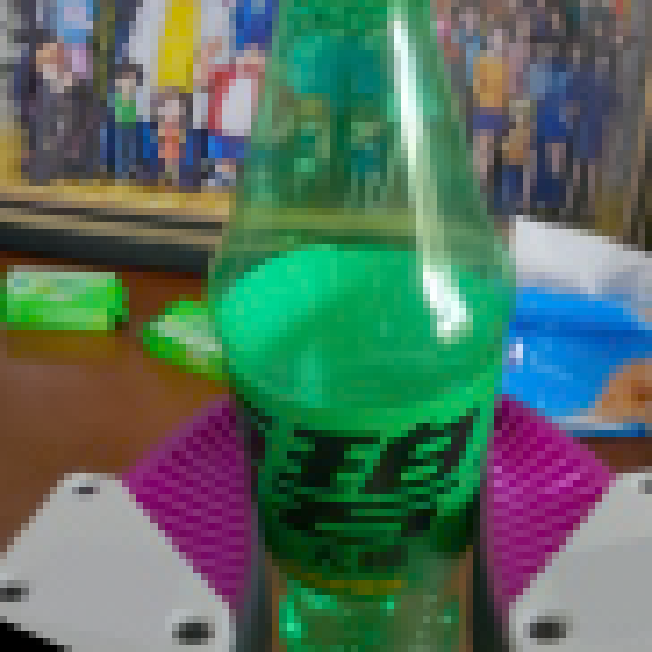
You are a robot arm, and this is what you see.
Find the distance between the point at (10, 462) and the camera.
Roughly 29.8cm.

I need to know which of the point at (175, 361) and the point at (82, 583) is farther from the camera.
The more distant is the point at (175, 361).

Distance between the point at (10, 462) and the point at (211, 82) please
29.2cm

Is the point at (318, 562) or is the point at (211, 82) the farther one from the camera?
I'd go with the point at (211, 82).

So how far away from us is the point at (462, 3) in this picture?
41.2cm.

